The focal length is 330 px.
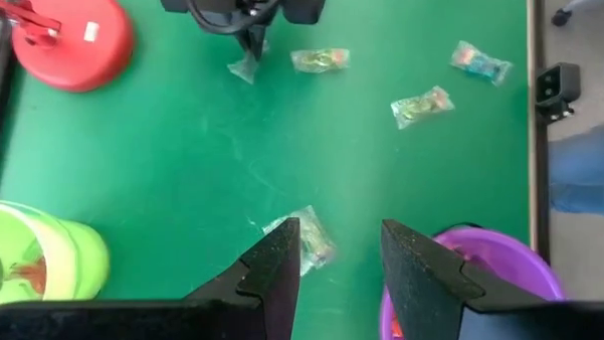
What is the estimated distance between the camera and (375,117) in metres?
0.438

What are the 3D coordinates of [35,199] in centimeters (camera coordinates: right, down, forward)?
(-34.8, 3.9, 43.1)

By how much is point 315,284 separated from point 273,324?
36.1 cm

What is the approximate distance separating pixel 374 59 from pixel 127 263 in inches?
16.67

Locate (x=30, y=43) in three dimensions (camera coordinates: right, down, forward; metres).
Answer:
(-0.344, -0.160, 0.423)

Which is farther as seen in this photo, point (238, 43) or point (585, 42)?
point (585, 42)

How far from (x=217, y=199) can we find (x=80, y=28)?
289 millimetres

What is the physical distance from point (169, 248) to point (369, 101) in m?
0.326

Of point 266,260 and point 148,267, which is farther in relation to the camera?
point 148,267

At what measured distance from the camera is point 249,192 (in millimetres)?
426

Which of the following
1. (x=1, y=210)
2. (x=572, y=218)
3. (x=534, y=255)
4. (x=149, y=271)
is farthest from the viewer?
(x=572, y=218)

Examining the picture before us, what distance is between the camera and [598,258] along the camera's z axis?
3.815 ft

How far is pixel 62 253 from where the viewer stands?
321 mm

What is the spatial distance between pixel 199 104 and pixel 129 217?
0.175 metres

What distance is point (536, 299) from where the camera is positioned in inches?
2.31

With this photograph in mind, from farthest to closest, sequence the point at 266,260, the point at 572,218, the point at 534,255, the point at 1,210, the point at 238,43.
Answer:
the point at 572,218 > the point at 238,43 > the point at 1,210 > the point at 534,255 > the point at 266,260

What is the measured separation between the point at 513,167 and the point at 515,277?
17.8cm

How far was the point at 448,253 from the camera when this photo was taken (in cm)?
7.7

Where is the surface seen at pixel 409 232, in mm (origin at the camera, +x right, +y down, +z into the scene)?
(31, 18, 93)

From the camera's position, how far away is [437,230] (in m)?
0.413

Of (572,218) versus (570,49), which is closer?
(572,218)

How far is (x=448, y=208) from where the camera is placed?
417 mm

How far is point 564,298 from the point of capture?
273 mm
